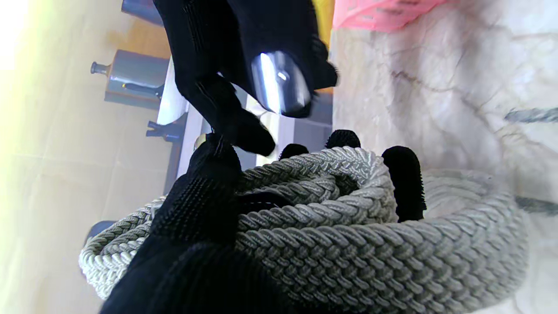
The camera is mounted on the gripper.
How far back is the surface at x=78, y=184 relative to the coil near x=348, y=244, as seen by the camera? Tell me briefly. Something like 287 mm.
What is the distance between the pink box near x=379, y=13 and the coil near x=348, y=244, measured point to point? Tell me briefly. Best guess: 282 mm.
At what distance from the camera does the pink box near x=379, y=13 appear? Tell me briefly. Looks like 258 mm.
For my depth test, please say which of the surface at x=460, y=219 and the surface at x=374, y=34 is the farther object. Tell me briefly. The surface at x=374, y=34, I'd say.
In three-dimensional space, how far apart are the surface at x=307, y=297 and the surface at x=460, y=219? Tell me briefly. The distance is about 50 mm.
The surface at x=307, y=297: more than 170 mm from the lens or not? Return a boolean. False
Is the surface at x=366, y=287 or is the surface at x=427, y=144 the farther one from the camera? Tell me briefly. The surface at x=427, y=144 is deeper.
